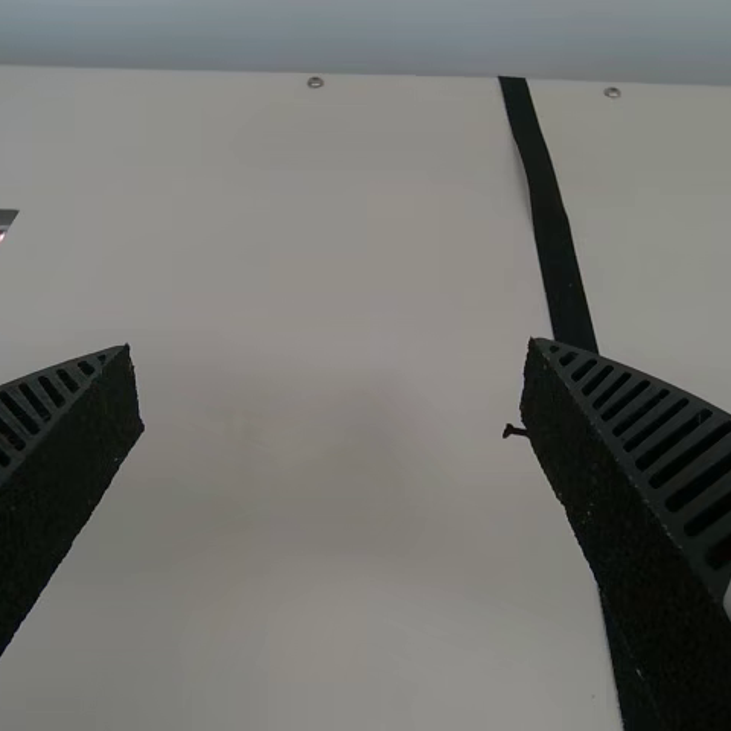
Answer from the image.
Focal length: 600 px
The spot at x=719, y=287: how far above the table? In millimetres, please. 0
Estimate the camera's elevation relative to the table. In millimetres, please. 273
